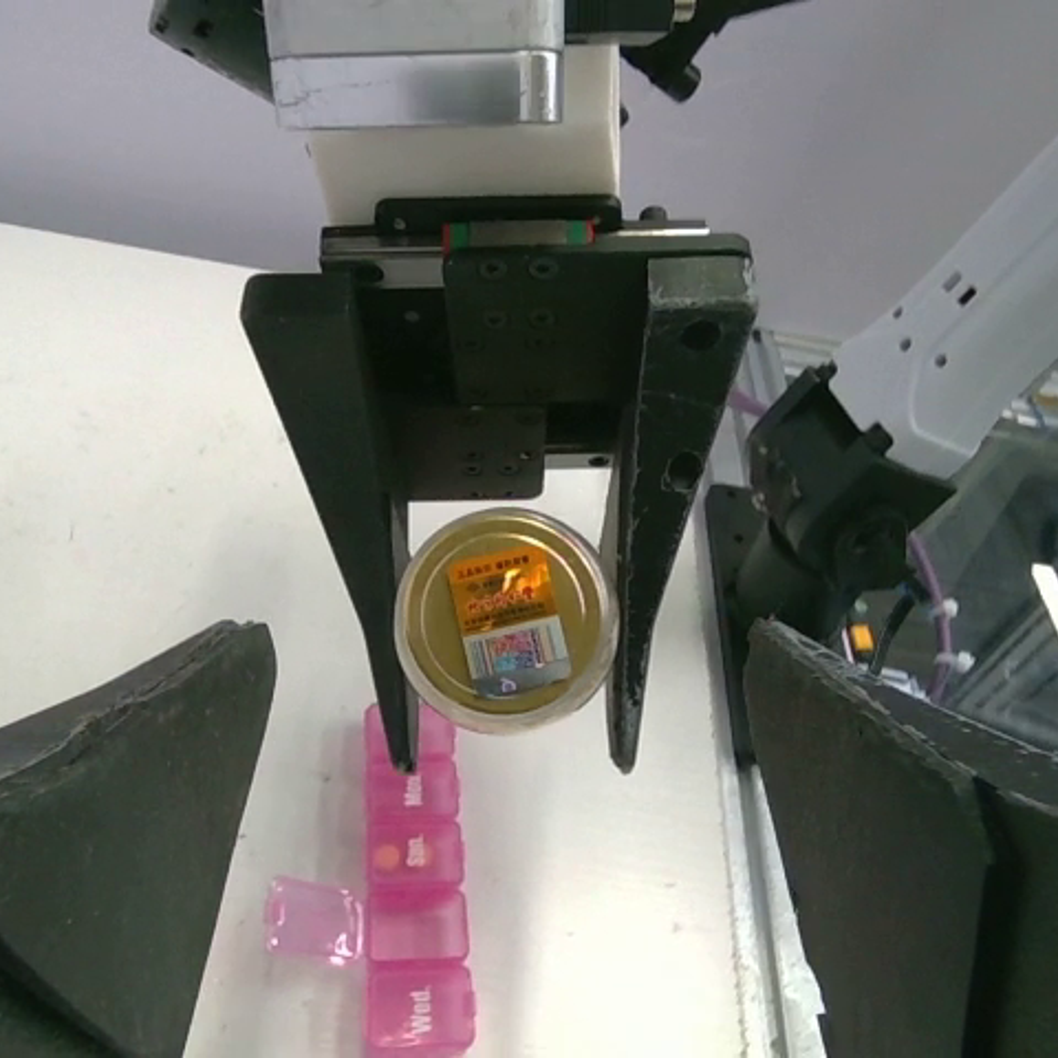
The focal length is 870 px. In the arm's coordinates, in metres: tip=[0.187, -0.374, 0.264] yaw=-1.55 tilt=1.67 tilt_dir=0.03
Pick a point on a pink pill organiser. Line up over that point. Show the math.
Pink pill organiser: pixel (406, 931)
Where the gripper would land: (495, 678)
Offset right in the image ≈ -0.007 m
Offset up in the image ≈ 0.033 m, after correcting for the viewing angle (in raw pixels, the point is below the landing spot)
Image right, in the arm's axes = (cos(yaw), sin(yaw)) = (cos(-1.55), sin(-1.55)) = (0.021, -1.000)
Image up, in the arm's axes = (-sin(yaw), cos(yaw)) = (1.000, 0.021)
Move = offset right × image right + offset up × image up = -0.007 × (0.021, -1.000) + 0.033 × (1.000, 0.021) = (0.033, 0.008) m
New position = tip + move = (0.187, -0.374) + (0.033, 0.008) = (0.220, -0.366) m
Length of the move = √(0.033² + 0.008²) = 0.034 m
Lined up to begin with (within 0.02 m)? 0.034 ≥ 0.02, so no
